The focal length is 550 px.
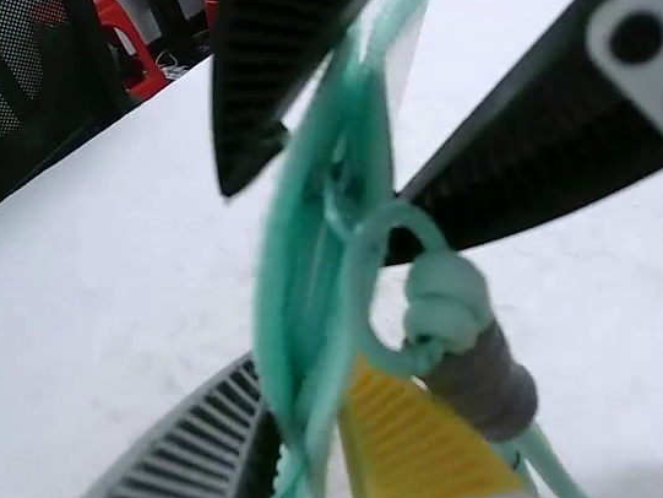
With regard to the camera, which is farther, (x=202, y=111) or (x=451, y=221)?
(x=202, y=111)

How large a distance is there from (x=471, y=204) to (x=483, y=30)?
516 mm

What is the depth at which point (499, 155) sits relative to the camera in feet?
0.296

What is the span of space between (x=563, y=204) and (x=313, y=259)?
47 mm

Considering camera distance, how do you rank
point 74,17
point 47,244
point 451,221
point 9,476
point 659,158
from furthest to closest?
point 74,17 > point 47,244 > point 9,476 > point 451,221 > point 659,158

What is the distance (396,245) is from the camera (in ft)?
0.370

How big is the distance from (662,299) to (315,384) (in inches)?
9.96

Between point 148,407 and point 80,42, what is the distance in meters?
0.505

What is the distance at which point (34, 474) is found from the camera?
29.6cm

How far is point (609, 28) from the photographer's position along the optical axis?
0.066 m

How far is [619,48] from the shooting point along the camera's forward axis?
66mm

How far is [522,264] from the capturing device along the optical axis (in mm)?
328

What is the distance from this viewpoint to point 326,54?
0.101 meters

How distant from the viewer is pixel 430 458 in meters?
0.093

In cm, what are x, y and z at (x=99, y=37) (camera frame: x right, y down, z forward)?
(-27.4, -25.0, 65.7)

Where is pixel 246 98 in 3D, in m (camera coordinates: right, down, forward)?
(-0.016, -0.028, 0.103)
